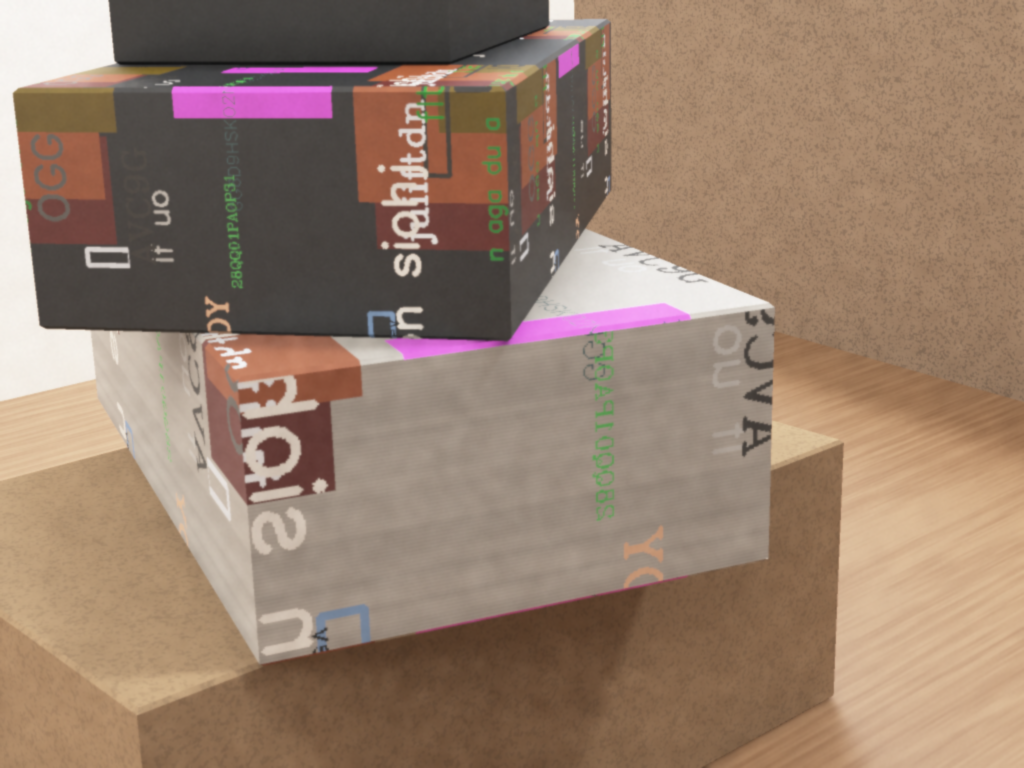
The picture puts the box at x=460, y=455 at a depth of 27.4 cm.
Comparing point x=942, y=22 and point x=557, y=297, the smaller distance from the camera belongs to point x=557, y=297.
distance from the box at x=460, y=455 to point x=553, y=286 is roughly 4.9 cm
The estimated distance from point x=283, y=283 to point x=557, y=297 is 5.5 cm.
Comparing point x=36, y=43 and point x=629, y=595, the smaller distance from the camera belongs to point x=629, y=595.
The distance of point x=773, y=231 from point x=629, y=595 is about 40.5 cm.
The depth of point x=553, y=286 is 30.8 cm.
